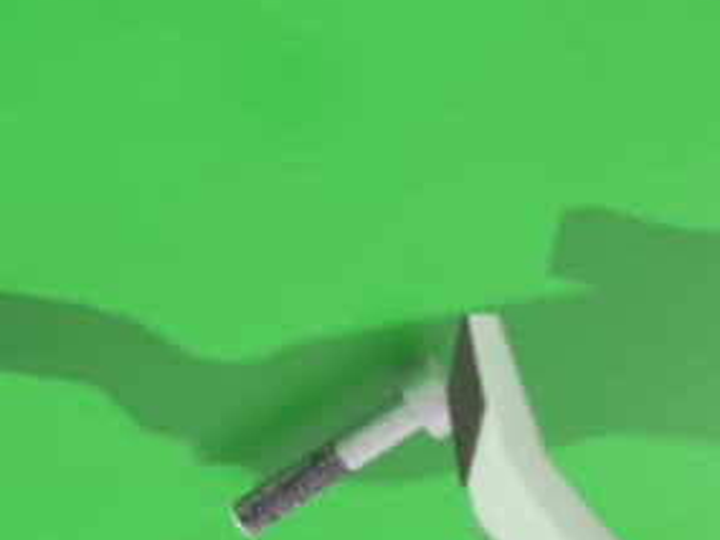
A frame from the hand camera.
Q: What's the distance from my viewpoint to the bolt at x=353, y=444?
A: 182 mm
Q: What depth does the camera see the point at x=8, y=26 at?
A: 97 mm
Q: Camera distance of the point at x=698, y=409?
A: 268 mm
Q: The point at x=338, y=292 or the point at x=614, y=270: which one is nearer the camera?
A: the point at x=338, y=292
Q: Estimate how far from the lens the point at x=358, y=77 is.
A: 124 mm
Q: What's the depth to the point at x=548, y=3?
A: 128 mm
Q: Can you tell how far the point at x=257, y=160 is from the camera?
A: 128 mm
